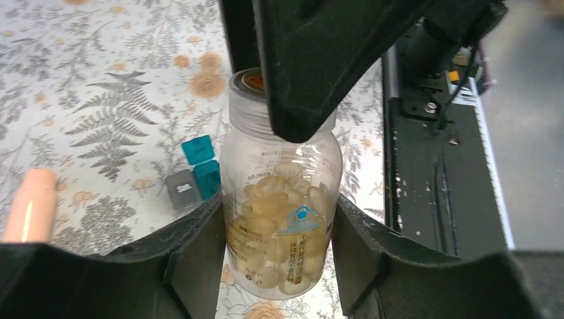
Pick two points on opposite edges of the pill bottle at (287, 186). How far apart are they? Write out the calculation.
Physical size ≈ 4.7 cm
Edge pixels: (221, 178), (338, 193)
Size in pixels = √((338 - 221)² + (193 - 178)²) = 118 px
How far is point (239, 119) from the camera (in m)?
0.099
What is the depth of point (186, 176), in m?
0.292
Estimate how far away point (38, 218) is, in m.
0.261
